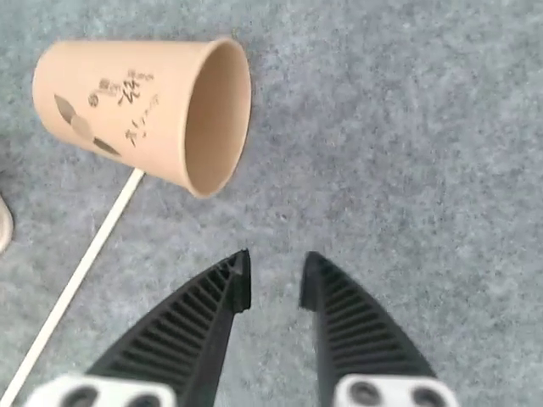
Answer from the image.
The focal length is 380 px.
(1) Give me the depth of the point at column 116, row 308. Answer in centimetres. Round it. Answer in JSON.
Solution: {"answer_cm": 22}
(2) Give me the depth of the point at column 162, row 176. Answer in centimetres. Round it. Answer in JSON.
Solution: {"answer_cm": 17}
(3) Give me the depth of the point at column 115, row 379. Answer in centimetres. Round it. Answer in JSON.
Solution: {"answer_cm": 8}
(4) Give me the depth of the point at column 489, row 334. Answer in centimetres. Round it. Answer in JSON.
Solution: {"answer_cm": 20}
(5) Give me the depth of the point at column 349, row 30. Answer in centimetres. Round it. Answer in JSON.
Solution: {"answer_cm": 22}
(6) Give me the depth of the point at column 328, row 134. Answer in centimetres. Round it. Answer in JSON.
Solution: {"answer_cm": 21}
(7) What's the depth to the point at column 212, row 231? Answer in centimetres. Round it. Answer in JSON.
Solution: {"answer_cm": 22}
(8) Estimate how far the point at column 328, row 134 lies from the point at column 116, row 308 in the physical scene. Answer in centimetres. Round it. Answer in JSON.
Solution: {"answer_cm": 16}
